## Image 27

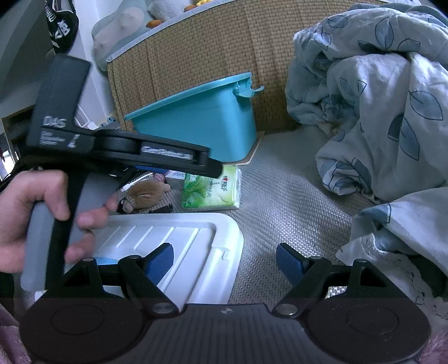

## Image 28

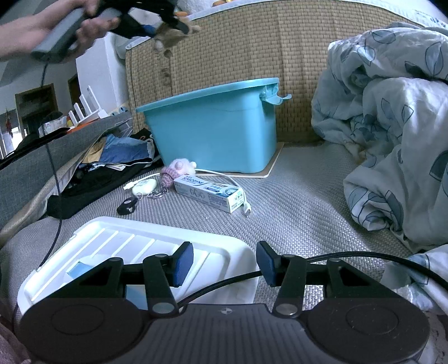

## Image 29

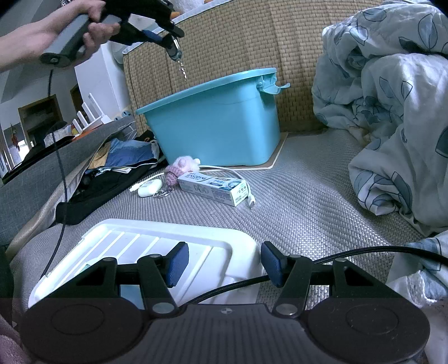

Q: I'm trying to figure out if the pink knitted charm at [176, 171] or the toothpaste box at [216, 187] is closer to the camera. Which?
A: The toothpaste box.
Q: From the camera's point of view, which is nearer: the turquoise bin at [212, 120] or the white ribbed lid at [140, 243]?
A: The white ribbed lid.
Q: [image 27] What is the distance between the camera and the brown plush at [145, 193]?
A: 31.7cm.
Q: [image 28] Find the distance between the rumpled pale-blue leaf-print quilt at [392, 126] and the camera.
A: 18.2cm.
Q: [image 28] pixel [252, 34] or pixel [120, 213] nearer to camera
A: Pixel [120, 213].
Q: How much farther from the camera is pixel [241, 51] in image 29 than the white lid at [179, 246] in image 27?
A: 24.9cm.
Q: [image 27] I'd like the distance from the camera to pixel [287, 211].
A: 22.3cm.
